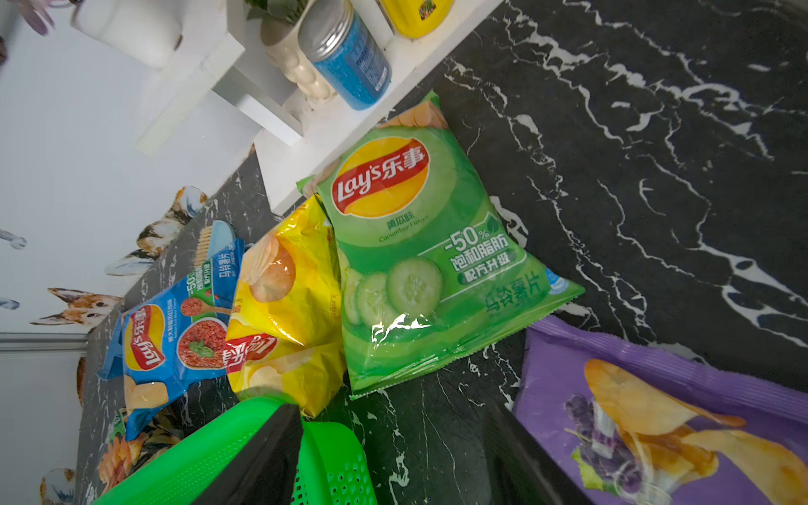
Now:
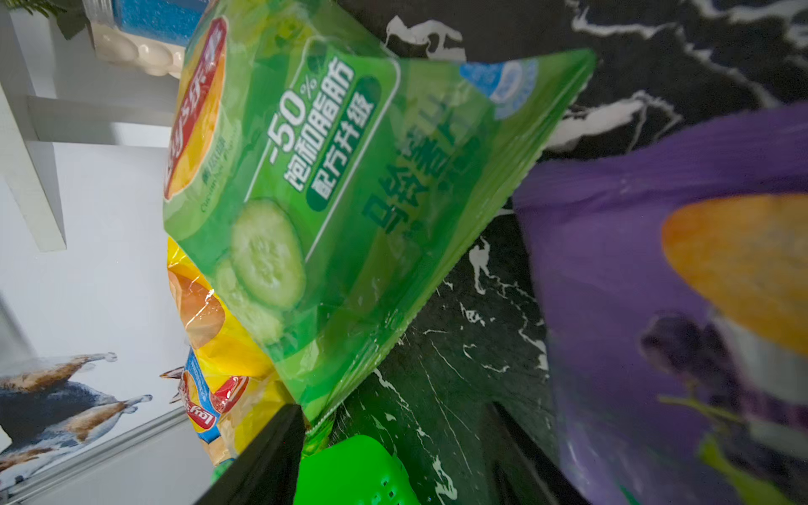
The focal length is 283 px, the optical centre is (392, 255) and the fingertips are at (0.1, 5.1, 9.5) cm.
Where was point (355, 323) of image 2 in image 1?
[438, 342]
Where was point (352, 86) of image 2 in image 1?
[505, 248]
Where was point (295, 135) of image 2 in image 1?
[466, 247]
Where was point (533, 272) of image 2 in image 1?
[526, 358]
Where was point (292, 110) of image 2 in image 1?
[470, 236]
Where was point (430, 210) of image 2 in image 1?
[506, 311]
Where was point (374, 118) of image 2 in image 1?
[507, 266]
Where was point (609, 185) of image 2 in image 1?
[571, 337]
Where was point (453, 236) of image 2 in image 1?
[505, 326]
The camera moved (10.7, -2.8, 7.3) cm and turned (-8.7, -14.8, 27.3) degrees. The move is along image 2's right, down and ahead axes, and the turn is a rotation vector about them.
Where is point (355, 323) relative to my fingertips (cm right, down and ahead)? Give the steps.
In image 1: (438, 342)
Lens distortion: small
Without the rotation = (438, 342) rotated by (8.7, 14.8, -27.3) degrees = (541, 254)
Disparity in x = 541 - 355 = 186 px
Pixels from centre = 541 - 392 = 149 px
Depth = (focal length × move right - pixels from centre × move ahead) / disparity = (283 × 10.7 - 149 × 7.3) / 186 = (3028.1 - 1087.7) / 186 = 1940.4 / 186 = 10.4 cm
Right of the camera ≈ -1.3 cm
Down from the camera ≈ 2.3 cm
Offset = (right, down, depth) - fingertips = (-1.3, 2.3, 10.4) - (0.1, 5.1, 9.5) = (-1.4, -2.8, 0.9) cm
Between the fingers? no
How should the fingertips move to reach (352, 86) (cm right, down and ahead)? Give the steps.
In image 1: (505, 248)
Lens distortion: small
Without the rotation = (505, 248) rotated by (8.7, 14.8, -27.3) degrees = (573, 121)
Disparity in x = 573 - 352 = 221 px
Pixels from centre = 573 - 392 = 181 px
Depth = (focal length × move right - pixels from centre × move ahead) / disparity = (283 × 10.7 - 181 × 7.3) / 221 = (3028.1 - 1321.3) / 221 = 1706.8 / 221 = 7.7 cm
Right of the camera ≈ -1.1 cm
Down from the camera ≈ -4.3 cm
Offset = (right, down, depth) - fingertips = (-1.1, -4.3, 7.7) - (0.1, 5.1, 9.5) = (-1.2, -9.4, -1.8) cm
Between the fingers? no
